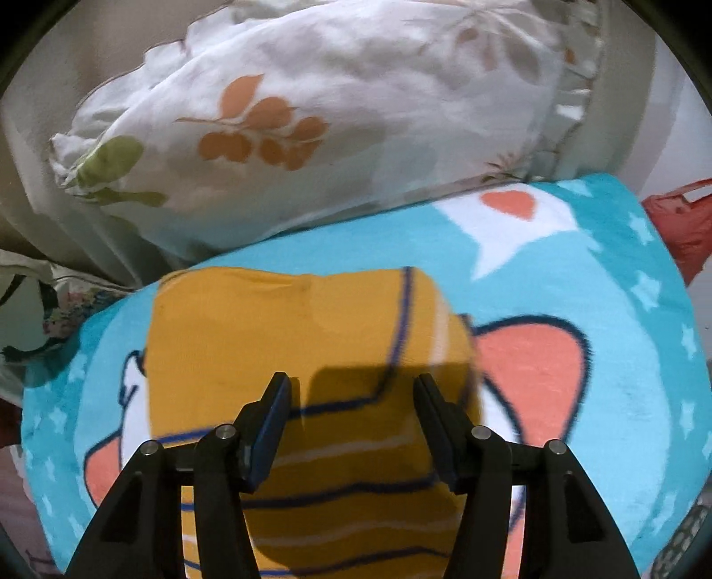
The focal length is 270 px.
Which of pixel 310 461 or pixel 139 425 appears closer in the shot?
pixel 310 461

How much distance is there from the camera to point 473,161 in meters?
0.194

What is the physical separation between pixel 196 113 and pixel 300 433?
181 mm

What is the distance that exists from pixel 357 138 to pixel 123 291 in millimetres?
367

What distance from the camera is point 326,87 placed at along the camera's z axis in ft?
0.392

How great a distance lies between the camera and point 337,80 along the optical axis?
0.118 meters

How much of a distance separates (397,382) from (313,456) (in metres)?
0.051

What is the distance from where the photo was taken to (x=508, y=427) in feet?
0.476

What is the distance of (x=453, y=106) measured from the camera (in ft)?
0.460

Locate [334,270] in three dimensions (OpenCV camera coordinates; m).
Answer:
(-0.013, -0.028, 0.213)

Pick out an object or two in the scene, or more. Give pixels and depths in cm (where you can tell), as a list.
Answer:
- leaf-print pillow (321, 116): 13.3 cm
- red bag (681, 223)
- garment (276, 339): 14.6 cm

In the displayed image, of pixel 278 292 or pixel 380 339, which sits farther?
pixel 278 292

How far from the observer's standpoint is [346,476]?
0.101m

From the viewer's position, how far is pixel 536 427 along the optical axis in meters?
0.140

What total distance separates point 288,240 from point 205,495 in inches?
8.36

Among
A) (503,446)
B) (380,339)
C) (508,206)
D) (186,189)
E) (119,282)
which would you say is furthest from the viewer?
(119,282)

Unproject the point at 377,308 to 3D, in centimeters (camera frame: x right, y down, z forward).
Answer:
(1.3, 0.2, 14.1)

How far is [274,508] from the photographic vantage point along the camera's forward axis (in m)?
0.093
